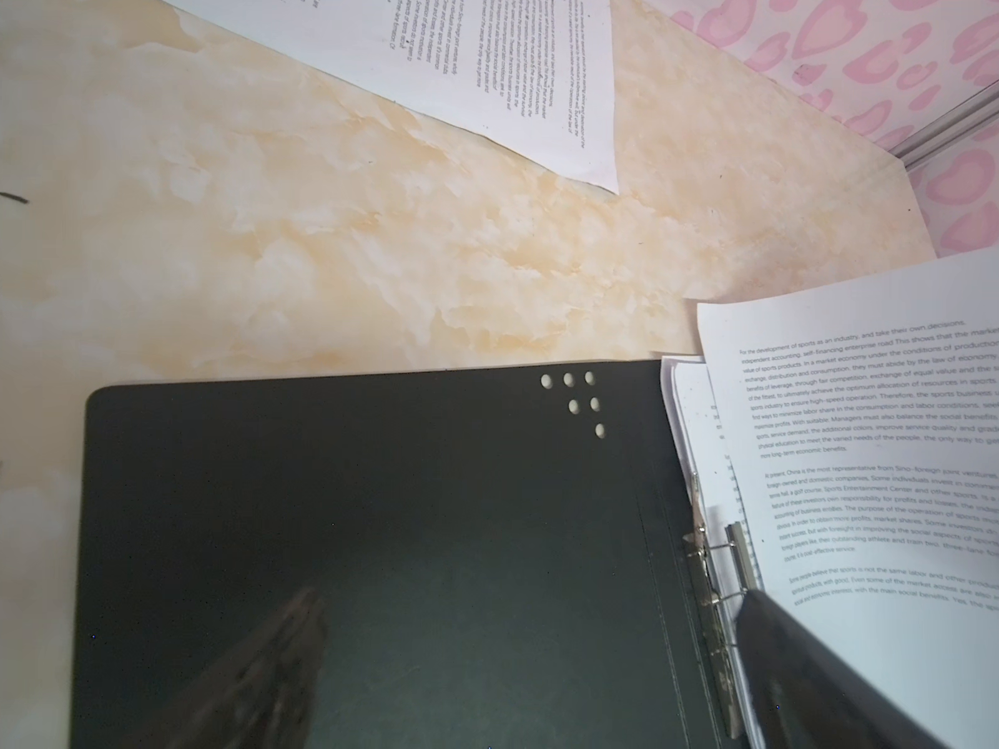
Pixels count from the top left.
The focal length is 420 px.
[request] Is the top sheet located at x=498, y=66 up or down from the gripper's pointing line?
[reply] up
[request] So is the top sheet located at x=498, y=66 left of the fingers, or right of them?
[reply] left
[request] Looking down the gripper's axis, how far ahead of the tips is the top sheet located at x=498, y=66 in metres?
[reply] approx. 0.288 meters
